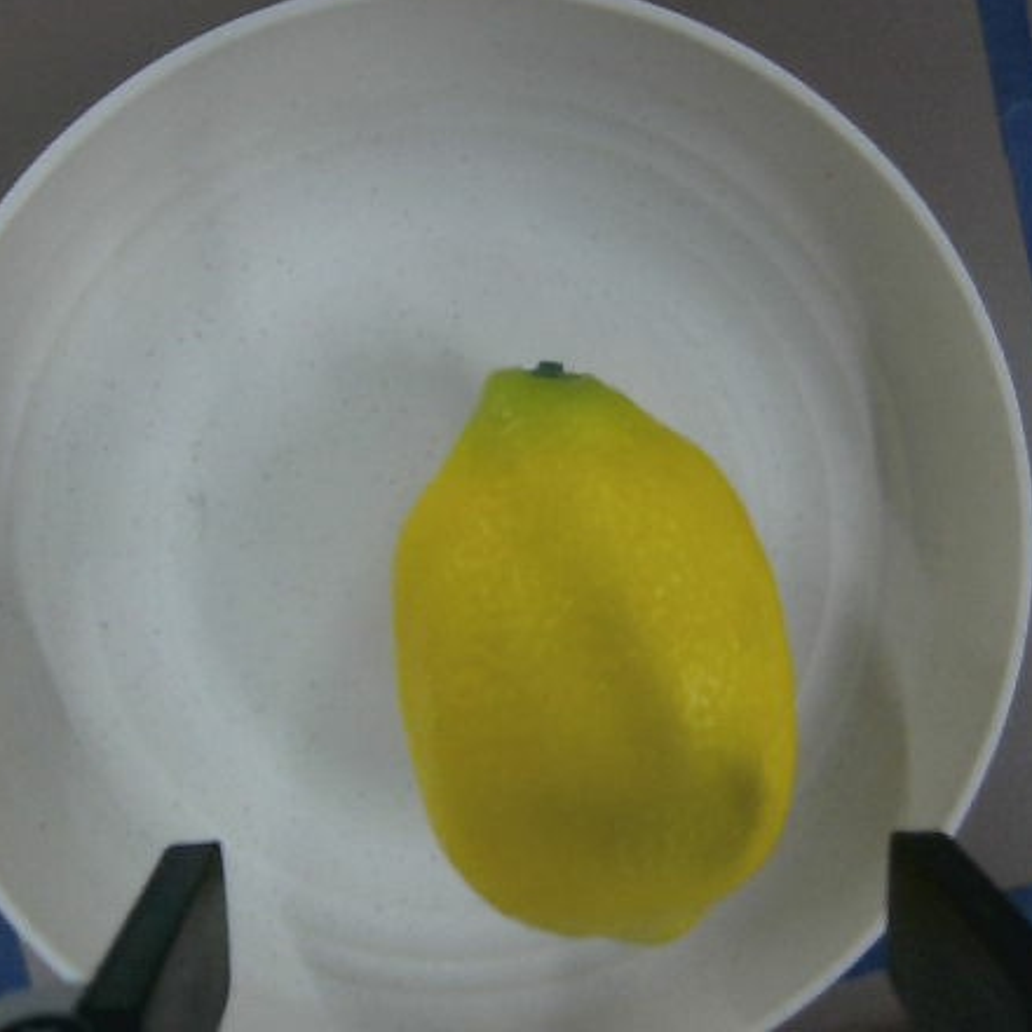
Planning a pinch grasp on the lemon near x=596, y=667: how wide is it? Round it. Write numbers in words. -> six centimetres
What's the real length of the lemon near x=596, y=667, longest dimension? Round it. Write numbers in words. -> eight centimetres
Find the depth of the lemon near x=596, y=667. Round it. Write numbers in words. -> fifteen centimetres
